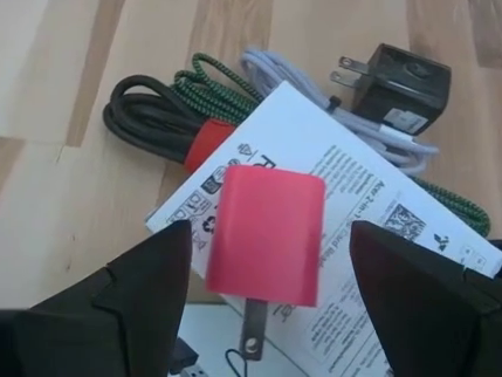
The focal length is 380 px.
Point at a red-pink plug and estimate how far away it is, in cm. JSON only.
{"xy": [262, 269], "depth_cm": 10.5}
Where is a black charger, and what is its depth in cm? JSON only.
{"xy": [403, 84], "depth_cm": 18.5}
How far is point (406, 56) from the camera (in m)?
0.19
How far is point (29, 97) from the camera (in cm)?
20.1
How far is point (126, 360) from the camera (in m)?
0.06
